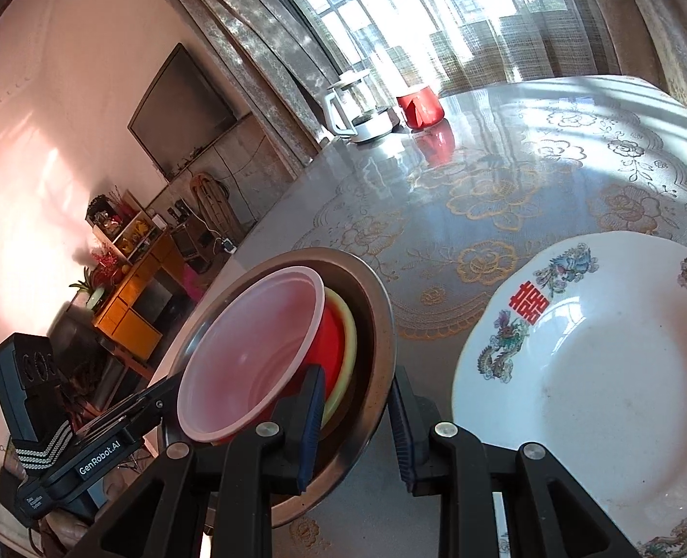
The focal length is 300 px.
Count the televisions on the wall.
One television.

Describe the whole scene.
A robot gripper reaches over a shiny table with a floral pattern, where nested bowls sit beside a decorated white plate. A glass kettle and a red cup stand near a bright, curtained window. In the background are a wall-mounted television and a wooden desk with various items on it.

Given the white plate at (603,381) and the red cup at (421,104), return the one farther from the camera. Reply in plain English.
Given the white plate at (603,381) and the red cup at (421,104), the farther one from the lens is the red cup.

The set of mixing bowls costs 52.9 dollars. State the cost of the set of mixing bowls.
The set of mixing bowls costs 52.9 dollars.

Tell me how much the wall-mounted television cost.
I can't tell the television's price from this photo.

